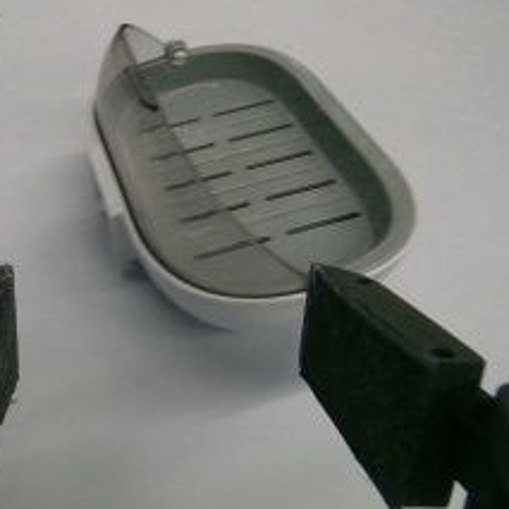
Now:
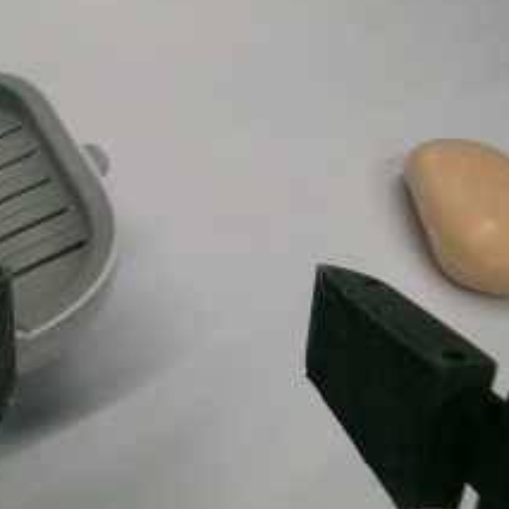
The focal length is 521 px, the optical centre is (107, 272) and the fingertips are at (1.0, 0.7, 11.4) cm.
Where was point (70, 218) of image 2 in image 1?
[340, 190]
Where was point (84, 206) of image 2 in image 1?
[375, 178]
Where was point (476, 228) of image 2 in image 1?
out of view
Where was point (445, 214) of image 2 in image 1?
out of view
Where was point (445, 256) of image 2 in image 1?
out of view
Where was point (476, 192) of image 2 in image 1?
out of view
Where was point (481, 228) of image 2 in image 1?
out of view
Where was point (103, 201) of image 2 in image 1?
[397, 176]
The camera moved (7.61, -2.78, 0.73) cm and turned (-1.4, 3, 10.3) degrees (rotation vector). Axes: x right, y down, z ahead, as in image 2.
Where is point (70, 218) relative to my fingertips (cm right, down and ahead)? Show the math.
Match in image 1: (340, 190)
Lens distortion: small
Without the rotation = (340, 190) rotated by (1.4, -3, -10.3) degrees = (290, 141)
Shift in x = 290 - 70 = 220 px
Pixels from centre = 290 - 107 = 183 px
Depth = (focal length * move right - pixels from centre * move ahead) / shift = (521 * 7.61 - 183 * 0.73) / 220 = (3964.81 - 133.59) / 220 = 3831.22 / 220 = 17.4 cm
Right of the camera = (x - centre x) * depth / focal length = (70 - 107) * 17.4 / 521 = -1.2 cm
Down from the camera = (y - centre y) * depth / focal length = (218 - 272) * 17.4 / 521 = -1.8 cm
Offset = (right, down, depth) - fingertips = (-1.2, -1.8, 17.4) - (1.0, 0.7, 11.4) = (-2.2, -2.5, 6.0) cm
Between the fingers? no
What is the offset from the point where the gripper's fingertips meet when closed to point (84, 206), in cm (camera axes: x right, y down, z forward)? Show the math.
Match in image 1: (375, 178)
Lens distortion: small
Without the rotation = (375, 178) rotated by (1.4, -3, -10.3) degrees = (321, 124)
Shift in x = 321 - 84 = 237 px
Pixels from centre = 321 - 107 = 214 px
Depth = (focal length * move right - pixels from centre * move ahead) / shift = (521 * 7.61 - 214 * 0.73) / 237 = (3964.81 - 156.22) / 237 = 3808.59 / 237 = 16.1 cm
Right of the camera = (x - centre x) * depth / focal length = (84 - 107) * 16.1 / 521 = -0.7 cm
Down from the camera = (y - centre y) * depth / focal length = (206 - 272) * 16.1 / 521 = -2.0 cm
Offset = (right, down, depth) - fingertips = (-0.7, -2.0, 16.1) - (1.0, 0.7, 11.4) = (-1.7, -2.7, 4.7) cm
Between the fingers? no
